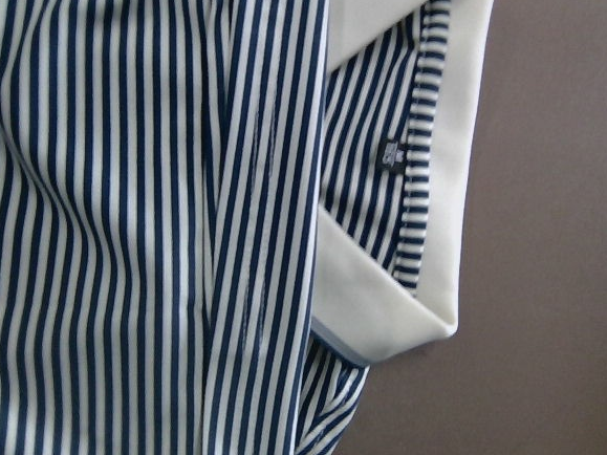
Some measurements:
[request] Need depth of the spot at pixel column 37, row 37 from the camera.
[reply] 18.7 centimetres
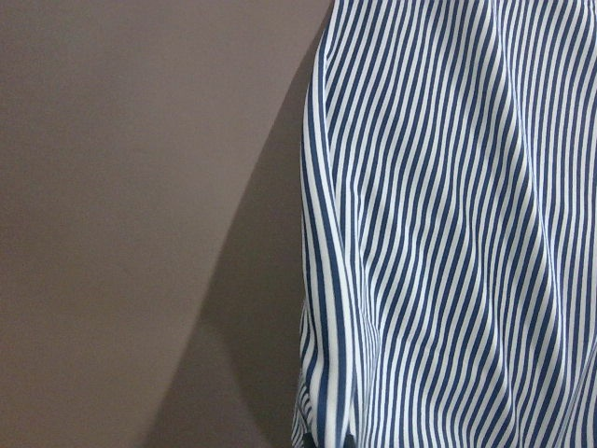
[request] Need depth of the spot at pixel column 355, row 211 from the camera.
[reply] 28.0 centimetres
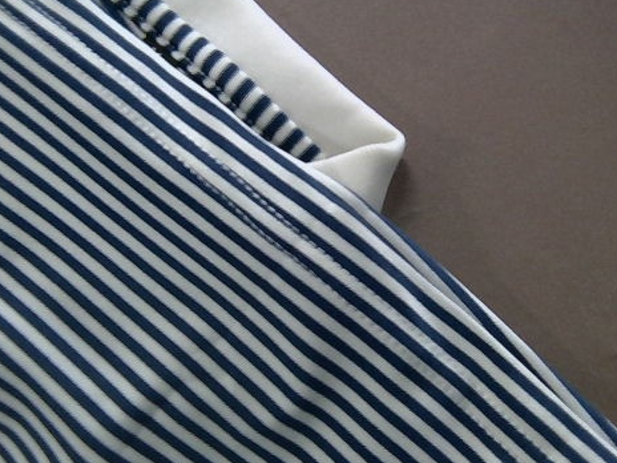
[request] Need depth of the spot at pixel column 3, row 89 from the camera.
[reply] 18.2 centimetres
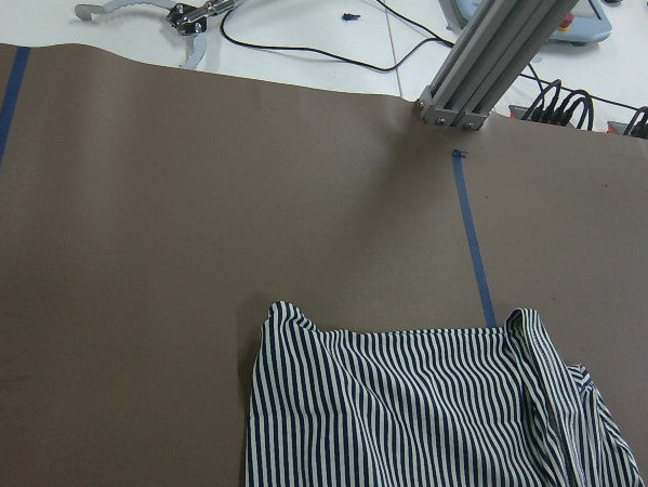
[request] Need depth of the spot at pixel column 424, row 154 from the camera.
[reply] 49.9 centimetres
